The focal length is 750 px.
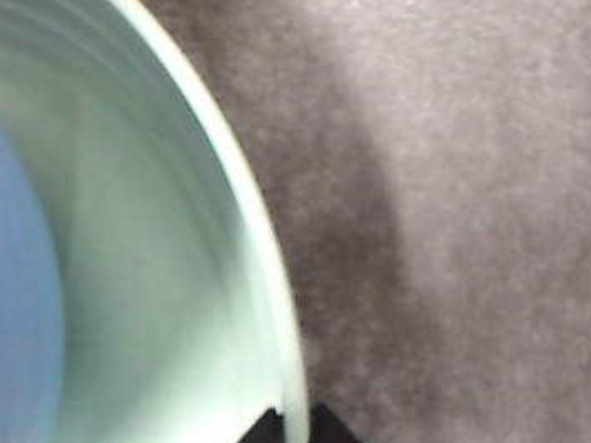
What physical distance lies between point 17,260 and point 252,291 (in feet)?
0.12

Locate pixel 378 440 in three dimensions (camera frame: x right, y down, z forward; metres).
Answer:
(0.015, 0.040, 0.136)

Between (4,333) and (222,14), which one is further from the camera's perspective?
(222,14)

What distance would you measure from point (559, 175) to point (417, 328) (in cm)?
3.6

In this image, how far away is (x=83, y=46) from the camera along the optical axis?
138 mm

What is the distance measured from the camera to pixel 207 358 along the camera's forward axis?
13.5 cm

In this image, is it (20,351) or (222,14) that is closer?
(20,351)

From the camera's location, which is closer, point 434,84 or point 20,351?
point 20,351

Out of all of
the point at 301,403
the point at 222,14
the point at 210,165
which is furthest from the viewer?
the point at 222,14

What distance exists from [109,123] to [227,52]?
28 millimetres

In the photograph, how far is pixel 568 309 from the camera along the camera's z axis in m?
0.13

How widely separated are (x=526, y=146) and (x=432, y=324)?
0.115ft

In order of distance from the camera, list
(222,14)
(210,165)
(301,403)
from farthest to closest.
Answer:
1. (222,14)
2. (210,165)
3. (301,403)

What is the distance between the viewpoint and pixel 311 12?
0.15 metres

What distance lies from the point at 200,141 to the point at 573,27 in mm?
66

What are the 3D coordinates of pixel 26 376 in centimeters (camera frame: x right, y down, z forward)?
(-4.0, 2.3, 11.3)

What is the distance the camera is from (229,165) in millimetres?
113

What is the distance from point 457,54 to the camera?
13.7cm

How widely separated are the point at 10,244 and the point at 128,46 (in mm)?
39

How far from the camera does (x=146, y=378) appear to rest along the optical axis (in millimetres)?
139

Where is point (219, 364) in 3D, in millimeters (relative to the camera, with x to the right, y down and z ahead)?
(-14, 26, 133)

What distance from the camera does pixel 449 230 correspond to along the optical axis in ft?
0.44

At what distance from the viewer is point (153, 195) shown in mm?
139
